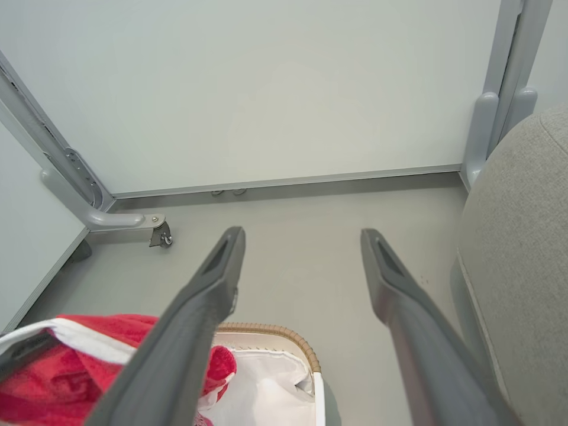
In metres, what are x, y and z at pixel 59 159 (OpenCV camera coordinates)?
(-0.587, -0.140, 0.774)

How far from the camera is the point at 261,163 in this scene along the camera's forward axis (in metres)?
0.728

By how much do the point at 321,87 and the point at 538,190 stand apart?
1.403ft

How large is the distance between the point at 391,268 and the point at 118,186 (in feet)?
3.062

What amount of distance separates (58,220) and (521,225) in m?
0.890

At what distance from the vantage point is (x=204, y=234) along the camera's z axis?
786 mm

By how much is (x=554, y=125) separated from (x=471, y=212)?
0.458 ft

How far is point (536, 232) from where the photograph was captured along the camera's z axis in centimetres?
24.8

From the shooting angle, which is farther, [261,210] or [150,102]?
[261,210]

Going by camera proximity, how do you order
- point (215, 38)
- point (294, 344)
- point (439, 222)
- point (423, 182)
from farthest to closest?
point (423, 182), point (439, 222), point (215, 38), point (294, 344)

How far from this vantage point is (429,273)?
0.545 meters

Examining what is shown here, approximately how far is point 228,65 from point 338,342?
0.556 m

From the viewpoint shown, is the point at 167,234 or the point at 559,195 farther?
the point at 167,234

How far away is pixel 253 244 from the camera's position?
71.4 cm

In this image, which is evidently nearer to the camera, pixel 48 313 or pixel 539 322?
pixel 539 322

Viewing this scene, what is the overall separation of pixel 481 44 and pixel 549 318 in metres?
0.478

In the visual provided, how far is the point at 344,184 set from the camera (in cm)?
80.5

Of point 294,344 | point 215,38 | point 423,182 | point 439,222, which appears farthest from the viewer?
point 423,182

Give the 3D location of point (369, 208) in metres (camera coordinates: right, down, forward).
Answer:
(0.210, -0.012, 0.715)

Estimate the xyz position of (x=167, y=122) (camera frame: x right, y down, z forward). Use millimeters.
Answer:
(-268, -209, 692)

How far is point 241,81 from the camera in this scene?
60.5 centimetres

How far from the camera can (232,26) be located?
54.1 cm

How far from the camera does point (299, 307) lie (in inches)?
21.82
